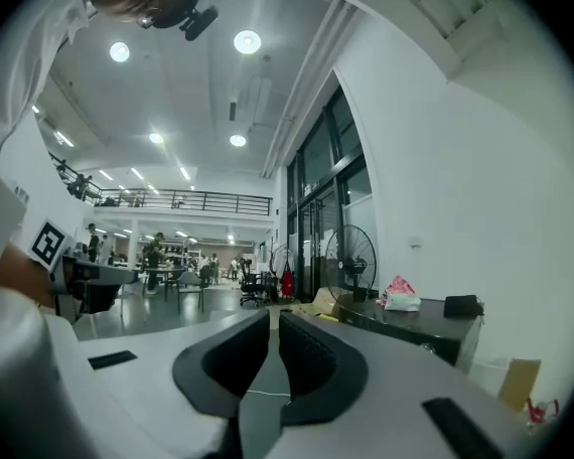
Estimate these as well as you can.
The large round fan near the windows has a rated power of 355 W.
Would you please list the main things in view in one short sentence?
In view are a black gripper, a large fan, tall windows, a dark cabinet with items on top, chairs, tables, people, a railed balcony and ceiling lights.
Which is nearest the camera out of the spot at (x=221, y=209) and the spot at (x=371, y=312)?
the spot at (x=371, y=312)
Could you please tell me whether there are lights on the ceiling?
Yes, there are.
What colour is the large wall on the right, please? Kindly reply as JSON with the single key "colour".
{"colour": "white"}
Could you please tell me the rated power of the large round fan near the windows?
355 W
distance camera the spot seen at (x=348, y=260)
1.41 meters
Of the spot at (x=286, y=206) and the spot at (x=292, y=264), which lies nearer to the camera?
the spot at (x=292, y=264)
